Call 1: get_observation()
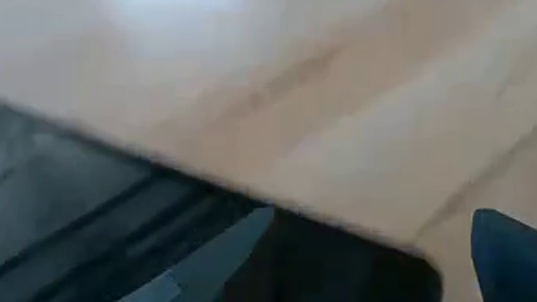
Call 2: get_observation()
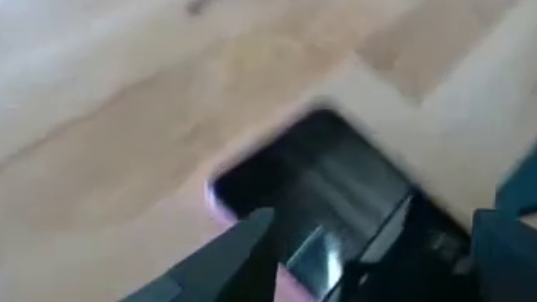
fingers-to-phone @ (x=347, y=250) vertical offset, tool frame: down 1.8 inches
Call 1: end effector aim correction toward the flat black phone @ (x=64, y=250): left 3.0 inches and down 0.5 inches
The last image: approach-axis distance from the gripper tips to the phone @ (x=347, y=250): 2.6 inches
